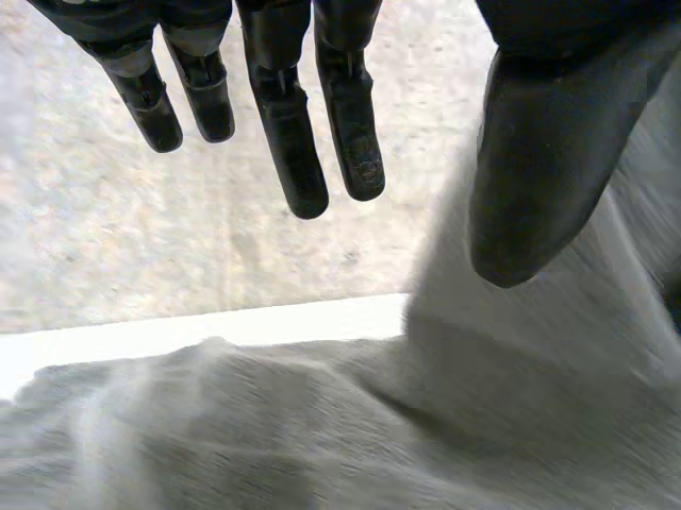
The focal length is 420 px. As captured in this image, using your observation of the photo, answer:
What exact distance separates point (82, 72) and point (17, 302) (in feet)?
1.066

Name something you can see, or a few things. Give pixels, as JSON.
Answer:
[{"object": "towel", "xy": [320, 426]}]

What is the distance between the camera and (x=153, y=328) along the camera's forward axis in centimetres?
57.4

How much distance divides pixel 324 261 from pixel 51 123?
435 millimetres

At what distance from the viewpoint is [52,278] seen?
57.1 centimetres

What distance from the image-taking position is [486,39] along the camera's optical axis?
800 mm

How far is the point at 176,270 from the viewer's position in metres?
0.628

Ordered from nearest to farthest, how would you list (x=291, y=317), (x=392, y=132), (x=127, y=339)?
1. (x=127, y=339)
2. (x=291, y=317)
3. (x=392, y=132)

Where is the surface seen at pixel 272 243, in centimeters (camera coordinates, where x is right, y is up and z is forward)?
(-11.1, 2.4, 67.8)

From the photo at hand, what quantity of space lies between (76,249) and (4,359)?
0.596ft

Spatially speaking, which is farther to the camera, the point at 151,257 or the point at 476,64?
the point at 476,64

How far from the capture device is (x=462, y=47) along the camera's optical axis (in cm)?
77.9

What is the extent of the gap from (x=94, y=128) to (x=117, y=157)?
0.158ft

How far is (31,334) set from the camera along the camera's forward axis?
21.95 inches

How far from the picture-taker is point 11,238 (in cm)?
55.1

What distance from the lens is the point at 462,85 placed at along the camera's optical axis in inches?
30.90

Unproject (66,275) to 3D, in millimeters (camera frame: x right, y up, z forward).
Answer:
(-383, -24, 577)

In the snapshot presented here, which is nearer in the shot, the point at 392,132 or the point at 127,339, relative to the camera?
the point at 127,339
